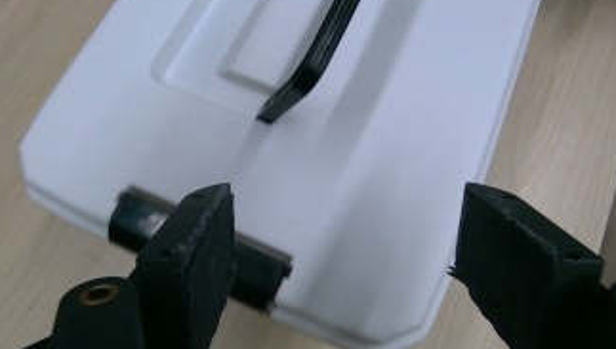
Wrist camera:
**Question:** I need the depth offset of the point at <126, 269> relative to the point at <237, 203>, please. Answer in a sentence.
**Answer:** The difference in camera distance, the point at <126, 269> minus the point at <237, 203>, is 13.8 centimetres.

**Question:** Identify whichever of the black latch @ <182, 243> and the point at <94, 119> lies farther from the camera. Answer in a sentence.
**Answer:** For the black latch @ <182, 243> versus the point at <94, 119>, the deeper object is the point at <94, 119>.

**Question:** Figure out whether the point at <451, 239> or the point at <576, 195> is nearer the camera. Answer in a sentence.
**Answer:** Checking the point at <576, 195> against the point at <451, 239>, the one with less depth is the point at <451, 239>.

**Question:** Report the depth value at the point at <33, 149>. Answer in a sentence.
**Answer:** The range from the camera to the point at <33, 149> is 16.1 centimetres.

